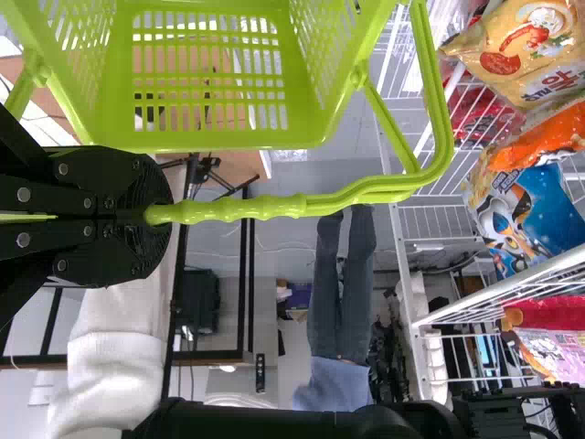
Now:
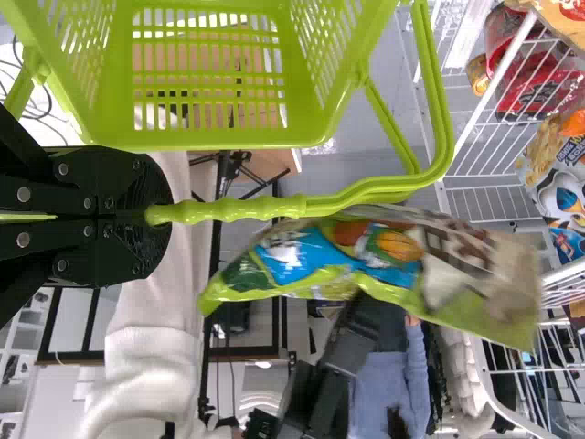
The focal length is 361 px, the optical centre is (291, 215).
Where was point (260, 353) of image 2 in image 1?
[225, 357]
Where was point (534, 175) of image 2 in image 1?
[474, 198]
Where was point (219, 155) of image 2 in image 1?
[188, 160]
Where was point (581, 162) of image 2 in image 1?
[512, 191]
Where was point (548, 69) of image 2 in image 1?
[487, 104]
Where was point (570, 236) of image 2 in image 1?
[504, 256]
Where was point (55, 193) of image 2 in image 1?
on the gripper
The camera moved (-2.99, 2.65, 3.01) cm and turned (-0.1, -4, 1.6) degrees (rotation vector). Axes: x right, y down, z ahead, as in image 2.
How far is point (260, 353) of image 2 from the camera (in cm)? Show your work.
Match in image 1: (225, 357)
Lens distortion: small
Corrected for the turn = (225, 357) rotated by (0.1, 4, -1.6) degrees = (255, 356)
Parallax in x = 255 − 260 = -5 px, too small to triangulate
Depth ≈ 154.0 cm
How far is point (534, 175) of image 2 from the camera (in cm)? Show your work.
Match in image 1: (474, 198)
Lens distortion: small
Corrected for the turn = (474, 198) rotated by (0.1, 4, -1.6) degrees = (506, 191)
Parallax in x = 506 − 534 = -28 px
Pixels from centre = 506 − 291 = 215 px
Depth = (focal length × move right − pixels from centre × move ahead) / parallax = (361 × (-2.99) − 215 × 3.01) / (-28) = (-1079.39 − 647.15) / (-28) = -1726.54 / (-28) = 61.7 cm
